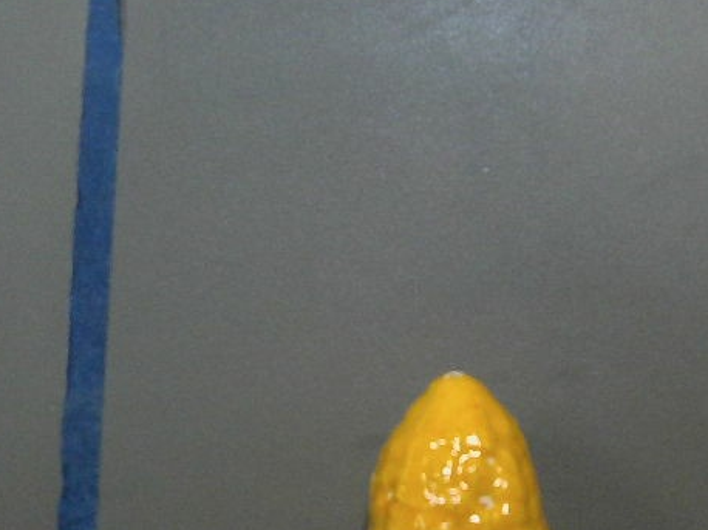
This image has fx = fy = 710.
Query: Estimate depth: point (268, 397).
Result: 0.177 metres
Query: camera to point (631, 351) distance pls
Result: 0.170 metres
Query: Tell me the distance from the viewpoint to point (275, 172).
Result: 0.185 metres
Query: What distance is point (201, 402) from the camera at?
Result: 0.179 metres
Query: Give me the range from the camera to point (325, 370).
Result: 0.177 metres
Query: how far away is point (237, 167) from the camera in this shot
Result: 0.186 metres
Query: please estimate depth for point (127, 379)
Result: 0.181 metres
